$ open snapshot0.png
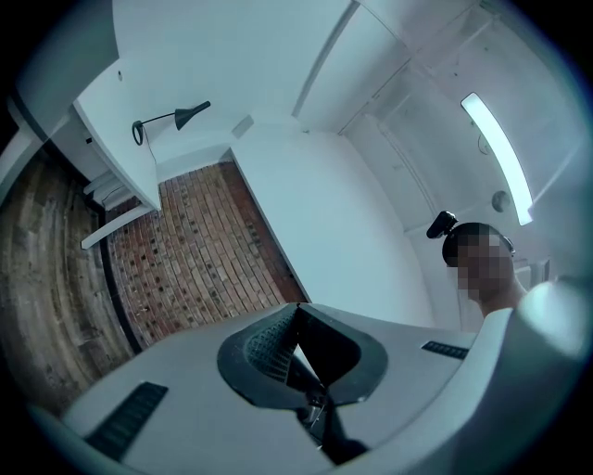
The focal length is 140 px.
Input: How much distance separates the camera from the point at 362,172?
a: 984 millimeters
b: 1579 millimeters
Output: b: 1579 millimeters
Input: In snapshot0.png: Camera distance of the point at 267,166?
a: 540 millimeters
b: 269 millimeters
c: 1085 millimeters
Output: c: 1085 millimeters
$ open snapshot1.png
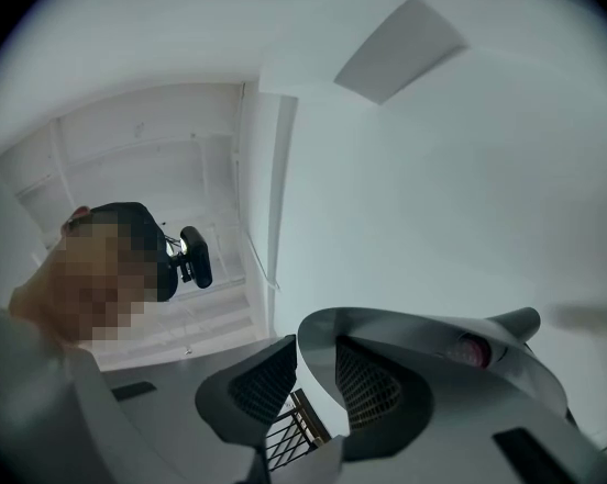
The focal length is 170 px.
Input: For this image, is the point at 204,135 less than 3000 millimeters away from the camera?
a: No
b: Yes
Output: b: Yes
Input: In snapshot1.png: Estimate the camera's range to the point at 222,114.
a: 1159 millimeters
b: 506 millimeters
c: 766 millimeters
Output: a: 1159 millimeters
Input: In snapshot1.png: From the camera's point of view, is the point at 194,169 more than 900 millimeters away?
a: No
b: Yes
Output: b: Yes
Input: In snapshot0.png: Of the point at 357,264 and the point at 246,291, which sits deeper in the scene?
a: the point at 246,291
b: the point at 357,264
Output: b: the point at 357,264
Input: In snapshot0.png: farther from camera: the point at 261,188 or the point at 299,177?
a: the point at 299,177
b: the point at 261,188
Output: a: the point at 299,177
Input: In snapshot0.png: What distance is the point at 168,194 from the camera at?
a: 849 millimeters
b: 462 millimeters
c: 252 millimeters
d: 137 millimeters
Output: a: 849 millimeters
